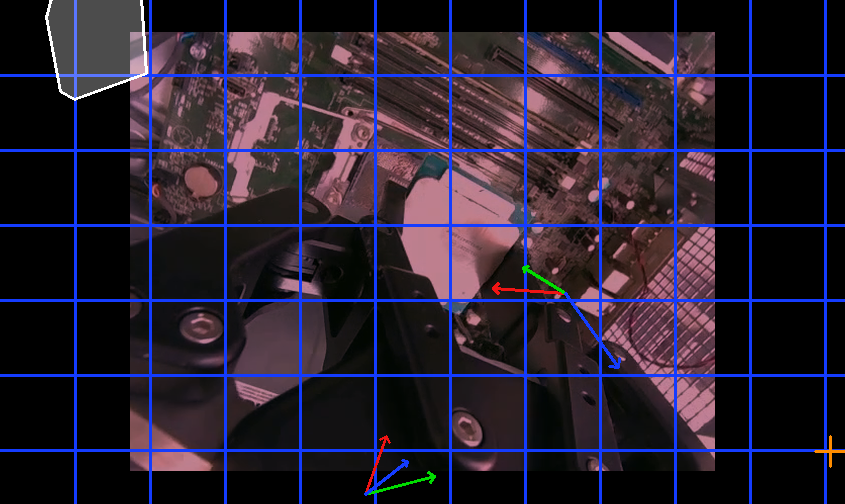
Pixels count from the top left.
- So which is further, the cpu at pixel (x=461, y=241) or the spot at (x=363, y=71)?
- the spot at (x=363, y=71)
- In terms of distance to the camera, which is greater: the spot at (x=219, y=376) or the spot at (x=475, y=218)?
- the spot at (x=475, y=218)
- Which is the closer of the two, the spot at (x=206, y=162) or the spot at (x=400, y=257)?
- the spot at (x=400, y=257)
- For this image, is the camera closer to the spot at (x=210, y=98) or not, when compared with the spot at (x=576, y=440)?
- no
